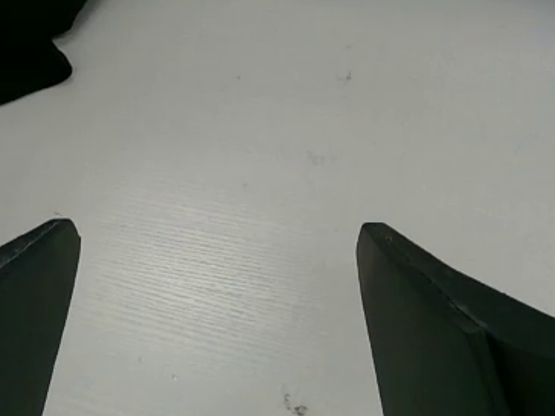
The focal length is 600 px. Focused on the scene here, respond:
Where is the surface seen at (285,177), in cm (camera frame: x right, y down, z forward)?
(0.6, -2.4, 46.5)

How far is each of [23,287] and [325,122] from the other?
1.306ft

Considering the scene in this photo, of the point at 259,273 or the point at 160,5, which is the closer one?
the point at 259,273

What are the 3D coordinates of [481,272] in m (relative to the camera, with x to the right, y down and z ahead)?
(0.148, 0.046, 0.450)

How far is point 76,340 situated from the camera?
1.301 ft

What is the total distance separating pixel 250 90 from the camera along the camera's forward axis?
49.7cm

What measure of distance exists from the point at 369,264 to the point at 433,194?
1.148ft

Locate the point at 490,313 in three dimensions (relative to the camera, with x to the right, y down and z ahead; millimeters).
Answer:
(31, 15, 90)

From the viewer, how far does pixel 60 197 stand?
0.439 m

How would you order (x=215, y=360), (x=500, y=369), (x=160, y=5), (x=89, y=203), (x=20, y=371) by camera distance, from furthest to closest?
(x=160, y=5)
(x=89, y=203)
(x=215, y=360)
(x=20, y=371)
(x=500, y=369)

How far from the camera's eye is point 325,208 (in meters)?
0.458

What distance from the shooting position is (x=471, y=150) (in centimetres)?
49.5

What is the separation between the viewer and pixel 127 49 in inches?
19.79

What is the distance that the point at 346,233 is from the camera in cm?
45.1

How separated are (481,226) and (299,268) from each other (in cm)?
14.5

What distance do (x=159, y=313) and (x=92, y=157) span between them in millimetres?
135

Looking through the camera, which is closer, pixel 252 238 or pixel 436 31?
pixel 252 238

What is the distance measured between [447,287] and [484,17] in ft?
1.715

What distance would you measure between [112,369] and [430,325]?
0.333 metres

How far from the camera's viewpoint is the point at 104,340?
39.9cm

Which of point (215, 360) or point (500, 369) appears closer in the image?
point (500, 369)

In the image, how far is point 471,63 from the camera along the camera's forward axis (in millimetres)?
535

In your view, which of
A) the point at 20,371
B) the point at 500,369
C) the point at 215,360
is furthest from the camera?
the point at 215,360
